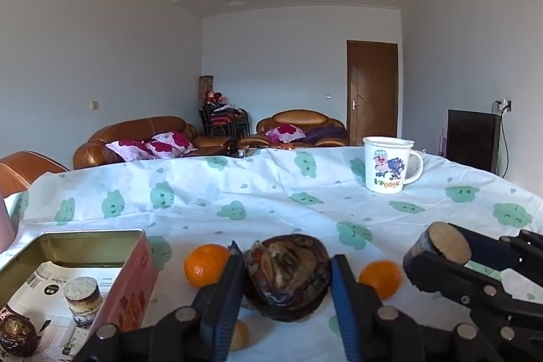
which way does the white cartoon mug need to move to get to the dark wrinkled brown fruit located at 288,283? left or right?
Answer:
Left.
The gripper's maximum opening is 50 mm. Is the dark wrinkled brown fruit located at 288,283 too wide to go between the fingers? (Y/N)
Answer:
N.
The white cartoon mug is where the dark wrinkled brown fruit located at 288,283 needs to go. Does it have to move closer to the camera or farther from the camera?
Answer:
Farther.
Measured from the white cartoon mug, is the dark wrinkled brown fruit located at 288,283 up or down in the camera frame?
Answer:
Down.
